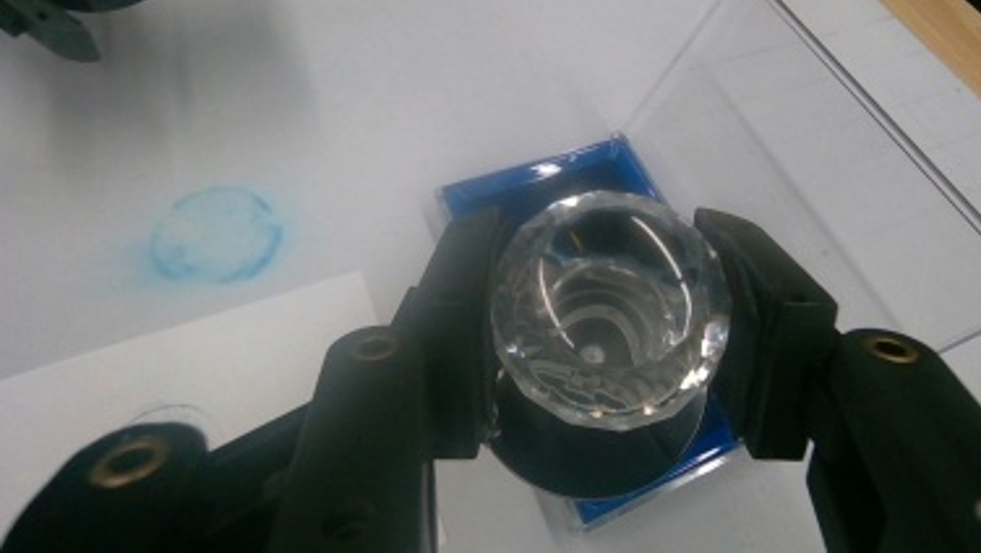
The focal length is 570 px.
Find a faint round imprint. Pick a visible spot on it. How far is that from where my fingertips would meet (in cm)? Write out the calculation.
Where the fingertips would meet: pixel (596, 272), depth ≈ 11.2 cm
Faint round imprint: pixel (217, 236), depth ≈ 22.3 cm
Ahead = object depth − fingertip depth = 22.3 − 11.2 = 11.1 cm
Right of the fingertips ≈ -14.1 cm
Down from the fingertips ≈ -0.8 cm
Straight-line distance = √(ahead² + right² + down²) = √(11.1² + (-14.1)² + (-0.8)²) = 18.0 cm
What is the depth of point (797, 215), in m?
0.261
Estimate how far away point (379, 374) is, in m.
0.067
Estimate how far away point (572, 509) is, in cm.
17.6
